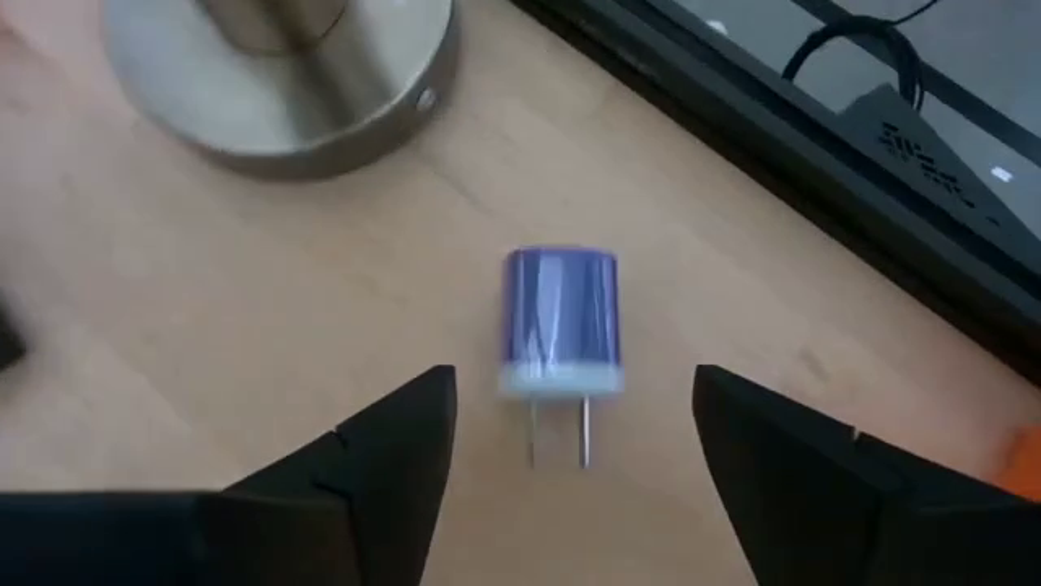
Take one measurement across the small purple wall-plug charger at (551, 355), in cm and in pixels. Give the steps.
True size ~ 2.8 cm
Edges: (502, 353), (621, 359)
Size in pixels = sqrt((621 - 502)**2 + (359 - 353)**2) = 119 px
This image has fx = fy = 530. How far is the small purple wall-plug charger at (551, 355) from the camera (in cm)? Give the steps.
Distance = focal length * true size / size in pixels = 530 * 2.8 / 119 = 12.5 cm
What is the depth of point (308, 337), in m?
0.146
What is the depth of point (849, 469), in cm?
6.3
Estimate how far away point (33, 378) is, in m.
0.137
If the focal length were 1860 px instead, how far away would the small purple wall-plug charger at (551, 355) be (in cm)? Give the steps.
Distance = focal length * true size / size in pixels = 1860 * 2.8 / 119 = 43.8 cm
